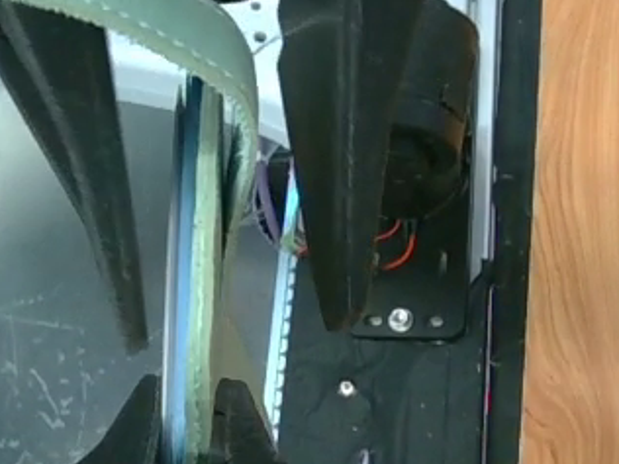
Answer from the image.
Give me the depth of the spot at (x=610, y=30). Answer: Approx. 21 in.
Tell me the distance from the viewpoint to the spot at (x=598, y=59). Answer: Approx. 20 in.
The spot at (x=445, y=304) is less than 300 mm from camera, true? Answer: Nope.
